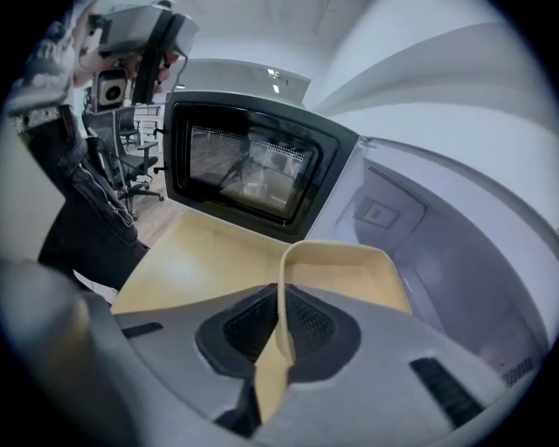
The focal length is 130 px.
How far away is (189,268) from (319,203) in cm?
25.8

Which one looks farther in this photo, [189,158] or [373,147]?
[189,158]

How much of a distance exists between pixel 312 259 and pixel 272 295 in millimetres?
69

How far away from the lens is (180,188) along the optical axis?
0.833 feet

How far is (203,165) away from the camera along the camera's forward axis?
231mm

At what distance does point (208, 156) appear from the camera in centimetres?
22.0

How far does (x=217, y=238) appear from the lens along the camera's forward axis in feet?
0.858

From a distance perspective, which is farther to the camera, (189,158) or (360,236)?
(360,236)

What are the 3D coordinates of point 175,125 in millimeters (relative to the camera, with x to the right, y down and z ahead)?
(-197, -177, 175)

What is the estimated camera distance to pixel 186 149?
212 millimetres

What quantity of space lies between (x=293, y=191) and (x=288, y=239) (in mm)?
105

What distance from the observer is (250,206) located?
10.56 inches

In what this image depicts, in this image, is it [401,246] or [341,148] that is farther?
[401,246]

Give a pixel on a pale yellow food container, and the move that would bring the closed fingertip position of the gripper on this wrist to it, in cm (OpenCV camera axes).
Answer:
(349, 271), offset (9.8, 1.4, 4.9)

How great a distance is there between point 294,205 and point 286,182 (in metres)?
0.046

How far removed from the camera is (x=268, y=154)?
206 millimetres

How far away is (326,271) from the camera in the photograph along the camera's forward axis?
5.95 inches

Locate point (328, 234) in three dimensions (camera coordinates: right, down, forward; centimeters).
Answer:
(9.8, 3.0, 25.6)
